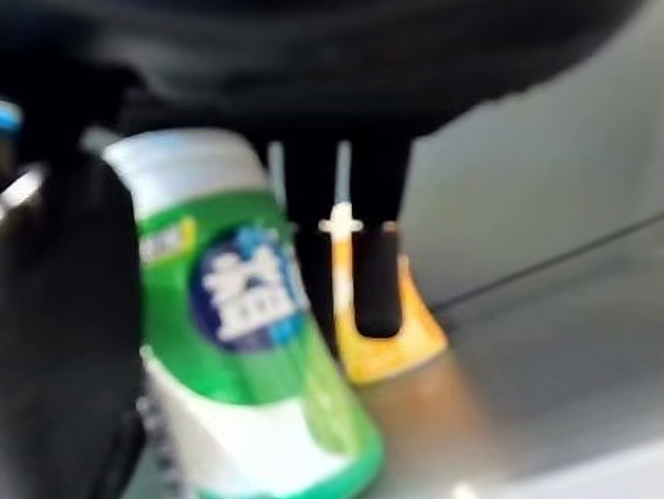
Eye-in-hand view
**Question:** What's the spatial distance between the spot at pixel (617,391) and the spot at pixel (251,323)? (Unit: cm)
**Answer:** 7.7 centimetres

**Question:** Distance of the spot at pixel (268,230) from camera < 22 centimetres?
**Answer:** yes

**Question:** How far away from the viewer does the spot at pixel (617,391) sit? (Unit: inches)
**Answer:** 4.0 inches

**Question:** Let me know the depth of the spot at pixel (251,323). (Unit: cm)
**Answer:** 9.8 centimetres

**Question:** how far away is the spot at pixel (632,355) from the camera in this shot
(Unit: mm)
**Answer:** 120 millimetres

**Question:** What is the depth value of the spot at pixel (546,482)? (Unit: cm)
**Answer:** 7.8 centimetres

